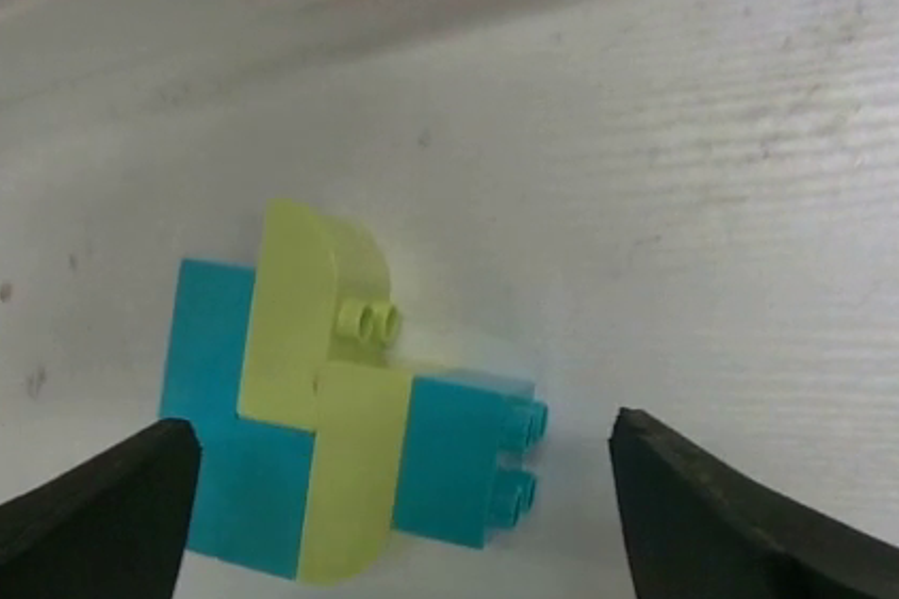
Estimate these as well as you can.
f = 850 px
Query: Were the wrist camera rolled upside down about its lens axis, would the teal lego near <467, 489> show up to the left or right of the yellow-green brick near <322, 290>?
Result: Left.
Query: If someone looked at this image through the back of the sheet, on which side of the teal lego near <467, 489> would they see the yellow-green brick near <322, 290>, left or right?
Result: Right.
